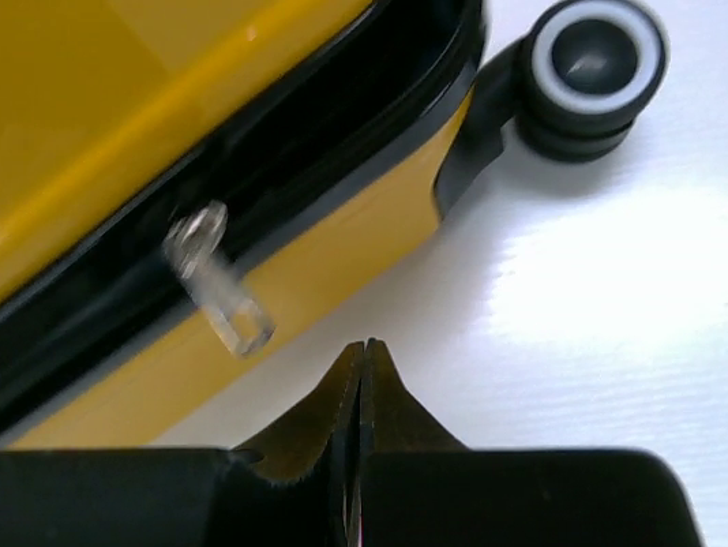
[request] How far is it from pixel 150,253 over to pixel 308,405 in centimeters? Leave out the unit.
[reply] 6.2
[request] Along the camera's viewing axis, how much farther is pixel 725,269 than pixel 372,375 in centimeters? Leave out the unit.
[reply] 9.9
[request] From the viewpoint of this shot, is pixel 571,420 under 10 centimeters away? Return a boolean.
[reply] false
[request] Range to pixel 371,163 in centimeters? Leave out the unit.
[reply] 13.8
